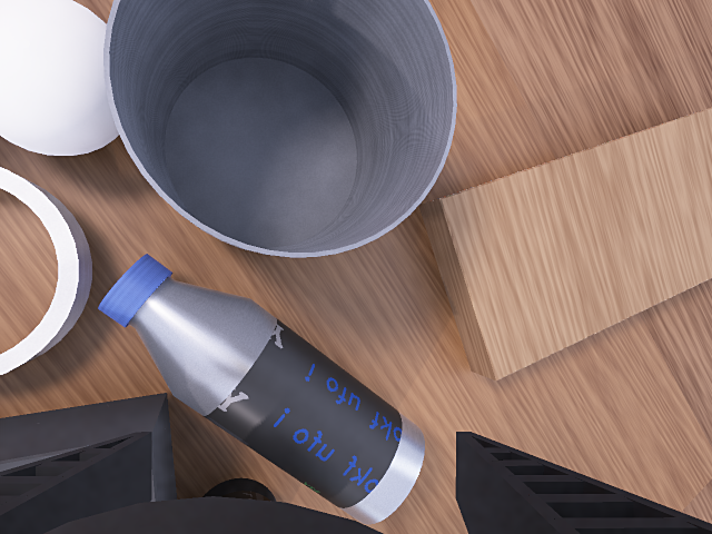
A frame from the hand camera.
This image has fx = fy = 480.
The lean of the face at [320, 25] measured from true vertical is 4 degrees.
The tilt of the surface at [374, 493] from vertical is 72 degrees.
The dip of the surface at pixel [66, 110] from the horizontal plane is 48 degrees.
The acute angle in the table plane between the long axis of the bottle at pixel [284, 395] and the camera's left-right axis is 38 degrees.
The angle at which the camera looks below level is 73 degrees.
